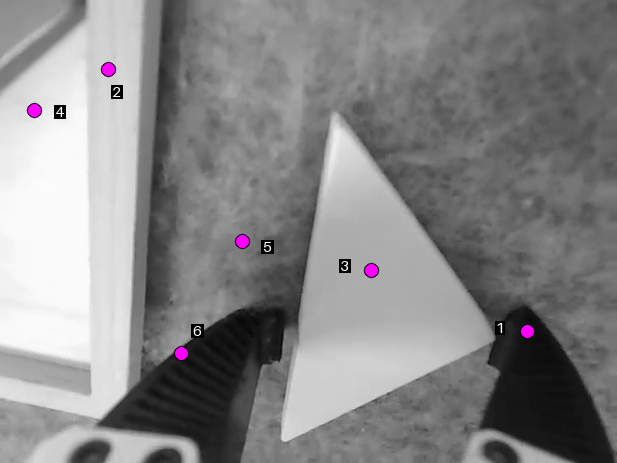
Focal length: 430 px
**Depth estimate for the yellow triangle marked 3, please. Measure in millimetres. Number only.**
102

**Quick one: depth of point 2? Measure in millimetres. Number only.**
80

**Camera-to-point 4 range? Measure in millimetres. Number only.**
94

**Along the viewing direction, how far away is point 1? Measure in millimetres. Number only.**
102

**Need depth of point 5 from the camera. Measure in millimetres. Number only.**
107

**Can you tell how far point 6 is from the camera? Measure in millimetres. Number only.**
95

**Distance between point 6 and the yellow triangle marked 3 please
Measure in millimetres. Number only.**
46

